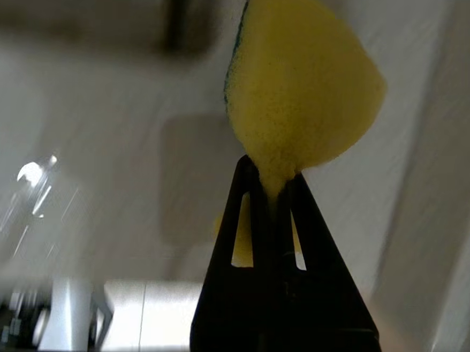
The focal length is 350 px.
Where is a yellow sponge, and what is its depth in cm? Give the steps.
Position in the image: (302, 44)
Edges: (230, 120), (353, 33)
Apparent size = √((353 − 230)² + (120 − 33)²) = 151 px
Real size ≈ 4.6 cm
Distance from the camera = focal length × real size / apparent size = 350 × 4.6 / 151 = 10.7 cm
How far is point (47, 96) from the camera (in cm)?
12.7
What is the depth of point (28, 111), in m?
0.126
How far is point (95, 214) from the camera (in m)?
0.141
